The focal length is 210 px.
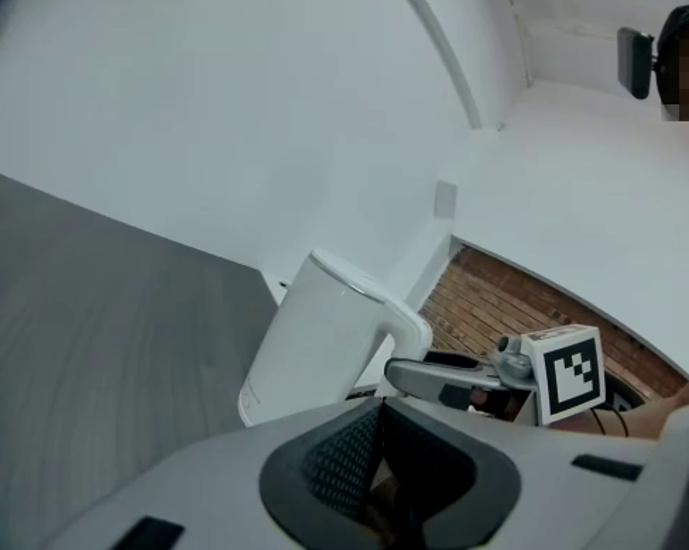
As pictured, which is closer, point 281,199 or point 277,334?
point 277,334

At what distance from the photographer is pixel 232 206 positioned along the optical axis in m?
0.688

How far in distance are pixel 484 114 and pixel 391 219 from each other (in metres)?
0.944

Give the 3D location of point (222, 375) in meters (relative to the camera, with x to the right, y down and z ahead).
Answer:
(-0.201, 0.156, 0.303)

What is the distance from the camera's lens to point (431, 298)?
4.375 feet

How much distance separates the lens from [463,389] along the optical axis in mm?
139

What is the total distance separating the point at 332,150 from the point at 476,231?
2.950 ft

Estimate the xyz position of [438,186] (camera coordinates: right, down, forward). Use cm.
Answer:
(54.0, -53.8, 115.0)

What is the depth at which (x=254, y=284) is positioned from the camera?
69.5 cm

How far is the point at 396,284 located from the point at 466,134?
1.068 m

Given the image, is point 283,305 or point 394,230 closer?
point 283,305

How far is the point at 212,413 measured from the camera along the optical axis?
9.16 inches

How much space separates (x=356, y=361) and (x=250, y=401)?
15.9 centimetres

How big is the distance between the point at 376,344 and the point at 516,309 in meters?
1.164

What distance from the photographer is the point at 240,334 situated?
1.400 ft

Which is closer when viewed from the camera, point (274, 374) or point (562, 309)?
point (274, 374)

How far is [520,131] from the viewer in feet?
3.379

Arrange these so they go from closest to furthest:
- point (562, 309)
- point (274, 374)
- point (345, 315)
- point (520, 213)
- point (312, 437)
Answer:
point (312, 437) → point (345, 315) → point (274, 374) → point (562, 309) → point (520, 213)

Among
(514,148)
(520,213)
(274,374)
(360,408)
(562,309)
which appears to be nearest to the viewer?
(360,408)

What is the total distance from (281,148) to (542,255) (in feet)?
4.140

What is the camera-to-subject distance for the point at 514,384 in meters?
0.121

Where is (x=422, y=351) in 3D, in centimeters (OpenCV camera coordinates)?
(7.3, 7.3, 18.4)

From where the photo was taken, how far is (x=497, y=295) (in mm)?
1034
